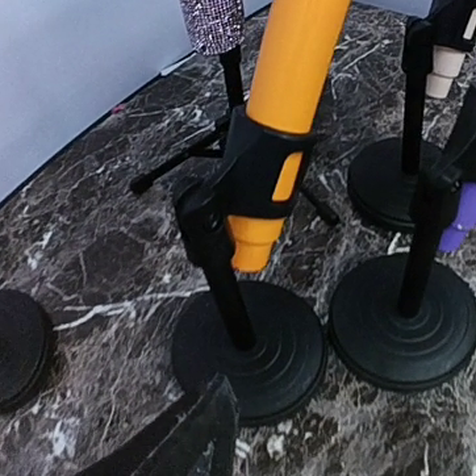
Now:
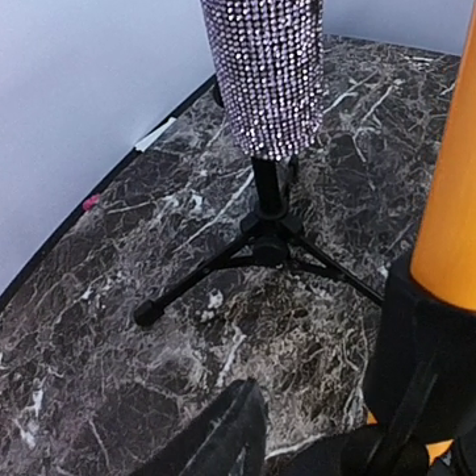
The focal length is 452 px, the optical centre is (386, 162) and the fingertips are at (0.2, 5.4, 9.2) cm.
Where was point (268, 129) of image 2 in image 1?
[205, 34]
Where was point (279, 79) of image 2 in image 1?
[206, 5]
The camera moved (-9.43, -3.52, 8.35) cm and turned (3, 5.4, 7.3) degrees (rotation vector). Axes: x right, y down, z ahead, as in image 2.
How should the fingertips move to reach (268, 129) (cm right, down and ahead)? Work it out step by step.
In image 1: (205, 34)
Lens distortion: too large to triangulate
Depth: about 14.8 cm
Right of the camera = (x - centre x) * depth / focal length = (268 - 386) * 14.8 / 452 = -3.9 cm
Down from the camera = (y - centre y) * depth / focal length = (129 - 162) * 14.8 / 452 = -1.1 cm
Offset = (right, down, depth) - fingertips = (-3.9, -1.1, 14.8) - (0.2, 5.4, 9.2) = (-4.1, -6.5, 5.6) cm
If I closed now, would that point be between the fingertips? no
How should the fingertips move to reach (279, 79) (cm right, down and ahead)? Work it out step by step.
In image 1: (206, 5)
Lens distortion: too large to triangulate
Depth: about 13.4 cm
Right of the camera = (x - centre x) * depth / focal length = (279 - 386) * 13.4 / 452 = -3.2 cm
Down from the camera = (y - centre y) * depth / focal length = (79 - 162) * 13.4 / 452 = -2.5 cm
Offset = (right, down, depth) - fingertips = (-3.2, -2.5, 13.4) - (0.2, 5.4, 9.2) = (-3.4, -7.9, 4.2) cm
If I closed now, would that point be between the fingertips? no
